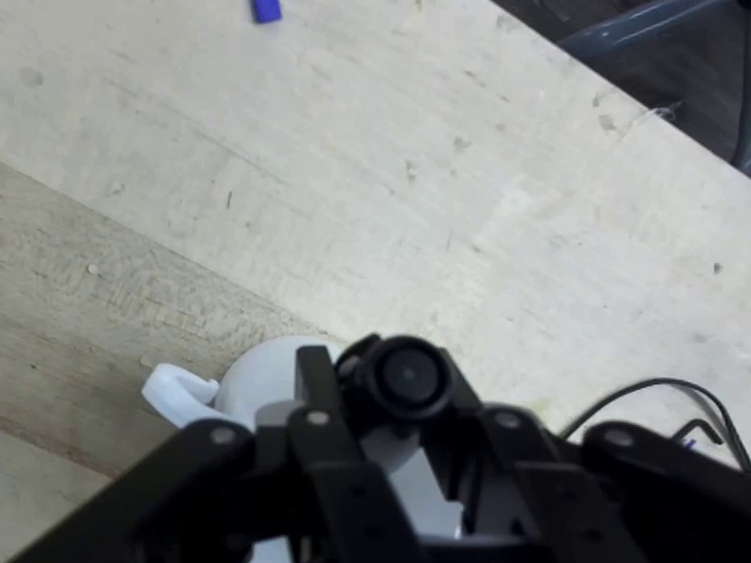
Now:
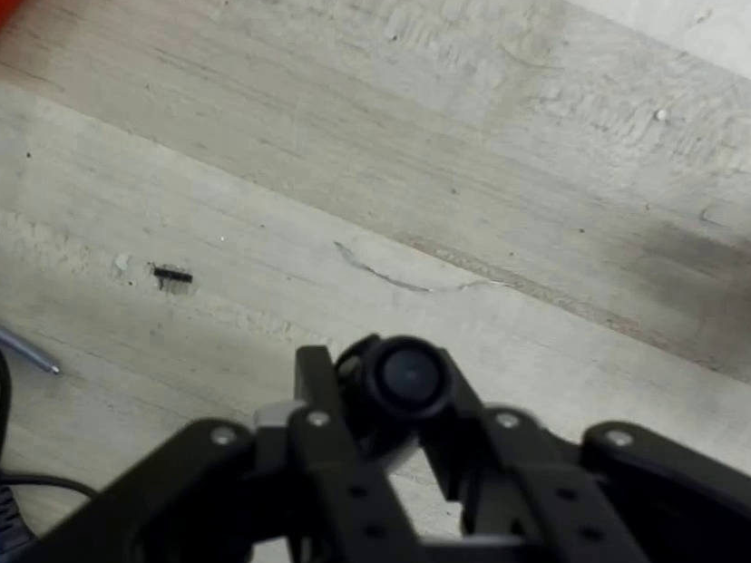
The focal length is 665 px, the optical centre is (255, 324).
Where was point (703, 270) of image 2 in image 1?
[148, 410]
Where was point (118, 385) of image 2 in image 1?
out of view
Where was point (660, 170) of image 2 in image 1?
[99, 317]
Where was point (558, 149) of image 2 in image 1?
[3, 290]
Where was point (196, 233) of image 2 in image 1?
out of view
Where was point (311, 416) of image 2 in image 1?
on the gripper
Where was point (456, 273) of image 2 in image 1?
out of view
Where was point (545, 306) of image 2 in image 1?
[7, 437]
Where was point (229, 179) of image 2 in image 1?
out of view
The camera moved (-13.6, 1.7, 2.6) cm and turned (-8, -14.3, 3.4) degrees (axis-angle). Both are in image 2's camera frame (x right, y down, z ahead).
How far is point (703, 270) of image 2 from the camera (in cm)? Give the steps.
Match in image 1: (148, 410)
Lens distortion: small
Corrected for the turn = (148, 410) rotated by (8, 14.3, -3.4) degrees = (318, 317)
Disparity in x = 318 - 703 = -385 px
Pixels from centre = 318 - 255 = 63 px
Depth = (focal length * move right - pixels from centre * move ahead) / disparity = (665 * (-13.6) - 63 * 2.6) / (-385) = (-9044 - 163.8) / (-385) = -9207.8 / (-385) = 23.9 cm
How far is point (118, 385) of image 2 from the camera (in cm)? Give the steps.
Match in image 1: out of view, so can't triangulate
Depth ≈ 28.1 cm
